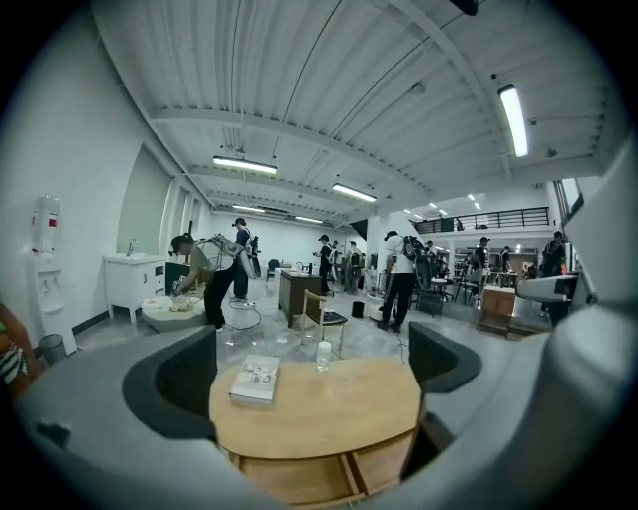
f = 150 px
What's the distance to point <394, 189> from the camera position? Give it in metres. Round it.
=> Roughly 3.2 metres from the viewpoint.
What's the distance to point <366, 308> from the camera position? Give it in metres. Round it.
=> Roughly 2.7 metres from the viewpoint.
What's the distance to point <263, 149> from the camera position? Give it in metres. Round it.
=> Roughly 2.2 metres from the viewpoint.
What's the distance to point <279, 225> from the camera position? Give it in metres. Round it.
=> Roughly 4.5 metres from the viewpoint.
